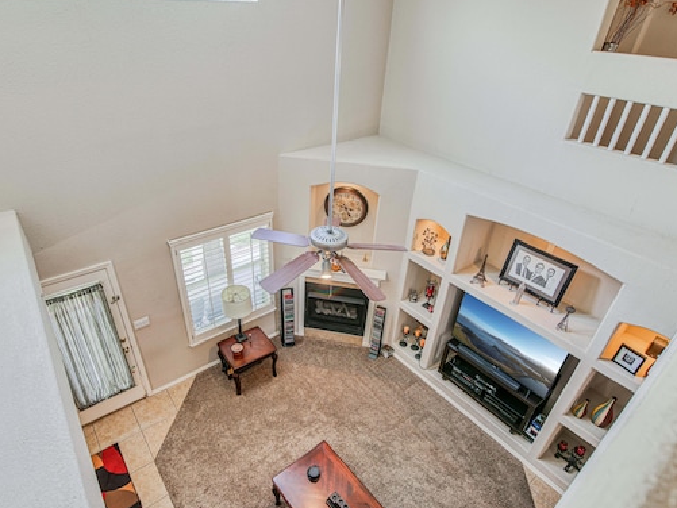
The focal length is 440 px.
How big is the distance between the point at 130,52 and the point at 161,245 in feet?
6.49

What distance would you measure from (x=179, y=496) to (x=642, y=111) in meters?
5.79

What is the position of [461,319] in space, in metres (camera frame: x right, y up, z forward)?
(1.50, -0.80, 5.46)

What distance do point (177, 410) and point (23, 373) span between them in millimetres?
3602

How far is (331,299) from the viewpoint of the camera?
247 inches

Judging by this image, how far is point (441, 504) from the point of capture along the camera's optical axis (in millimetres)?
4621

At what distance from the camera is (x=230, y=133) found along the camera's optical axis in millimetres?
4796

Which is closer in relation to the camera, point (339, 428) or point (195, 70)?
point (195, 70)

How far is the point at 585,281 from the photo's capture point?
186 inches

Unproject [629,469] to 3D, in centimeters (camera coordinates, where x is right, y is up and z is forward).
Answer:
(16, -12, 24)

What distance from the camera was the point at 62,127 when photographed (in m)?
3.71

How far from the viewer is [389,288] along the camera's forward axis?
5.92 meters

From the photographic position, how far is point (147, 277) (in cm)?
486

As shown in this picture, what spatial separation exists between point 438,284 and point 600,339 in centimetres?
214

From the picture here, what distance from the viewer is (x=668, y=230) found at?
4.00 meters

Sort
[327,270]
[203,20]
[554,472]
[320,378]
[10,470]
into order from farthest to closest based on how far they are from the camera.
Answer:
[320,378]
[554,472]
[203,20]
[327,270]
[10,470]

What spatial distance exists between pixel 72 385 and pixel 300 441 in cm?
272

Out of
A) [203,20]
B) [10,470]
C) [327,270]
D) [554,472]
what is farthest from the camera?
[554,472]

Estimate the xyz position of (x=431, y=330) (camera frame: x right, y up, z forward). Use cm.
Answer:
(120, -99, 576)

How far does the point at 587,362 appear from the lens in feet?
14.1

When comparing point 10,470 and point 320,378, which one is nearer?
point 10,470

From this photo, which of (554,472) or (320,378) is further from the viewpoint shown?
(320,378)

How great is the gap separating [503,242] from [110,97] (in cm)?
448
